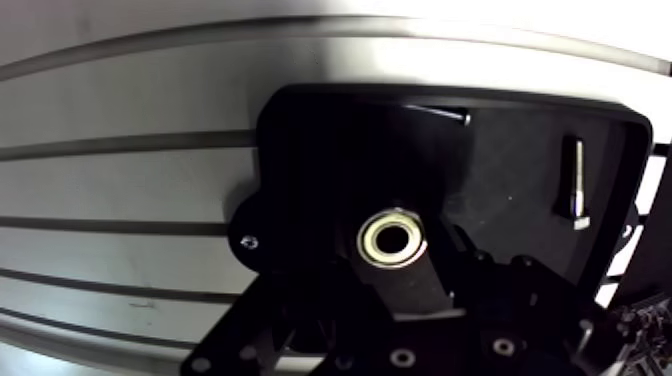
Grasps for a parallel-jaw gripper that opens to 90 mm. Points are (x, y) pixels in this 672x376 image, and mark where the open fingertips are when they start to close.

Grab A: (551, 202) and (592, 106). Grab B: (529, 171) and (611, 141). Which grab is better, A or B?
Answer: B

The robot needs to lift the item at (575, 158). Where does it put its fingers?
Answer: [[550, 180], [595, 175]]

